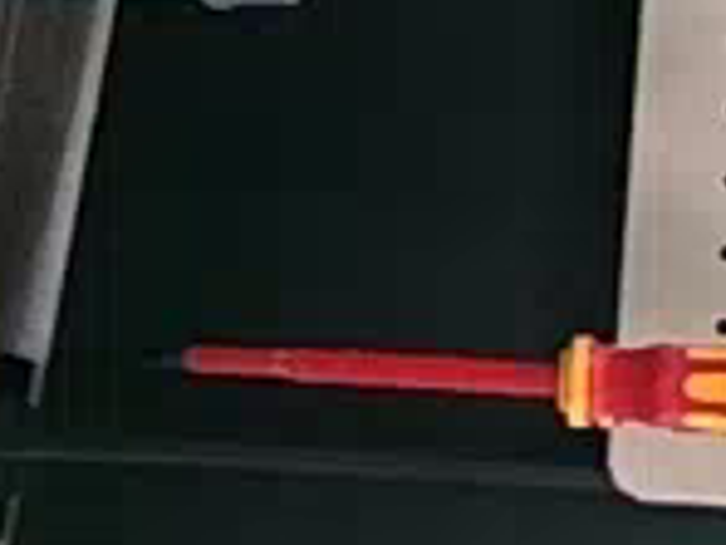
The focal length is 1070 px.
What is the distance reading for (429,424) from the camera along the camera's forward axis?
449 millimetres

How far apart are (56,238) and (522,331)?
0.735 feet

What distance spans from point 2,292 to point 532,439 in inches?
9.38

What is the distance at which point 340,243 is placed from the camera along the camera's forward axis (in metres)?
0.49

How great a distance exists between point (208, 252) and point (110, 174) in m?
0.06

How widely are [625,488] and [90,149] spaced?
303mm

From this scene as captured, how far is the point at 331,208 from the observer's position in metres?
0.49

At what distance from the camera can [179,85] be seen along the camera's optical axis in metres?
0.53

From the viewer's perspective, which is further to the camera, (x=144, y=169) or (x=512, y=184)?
(x=144, y=169)

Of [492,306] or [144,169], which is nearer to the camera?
[492,306]

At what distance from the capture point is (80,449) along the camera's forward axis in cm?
46.3

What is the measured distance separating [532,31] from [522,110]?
37 millimetres

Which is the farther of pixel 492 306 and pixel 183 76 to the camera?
pixel 183 76

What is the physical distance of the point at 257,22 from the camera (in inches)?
20.69

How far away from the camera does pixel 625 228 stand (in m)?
0.45

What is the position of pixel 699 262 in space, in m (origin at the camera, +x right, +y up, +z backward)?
(0.127, 0.004, -0.391)

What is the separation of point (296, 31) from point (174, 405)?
0.18 m

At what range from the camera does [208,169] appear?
518 mm

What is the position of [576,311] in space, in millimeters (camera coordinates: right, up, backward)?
(90, -17, -446)

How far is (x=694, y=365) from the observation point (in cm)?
28.5

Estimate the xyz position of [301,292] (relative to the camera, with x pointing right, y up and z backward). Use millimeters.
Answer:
(-24, -9, -490)
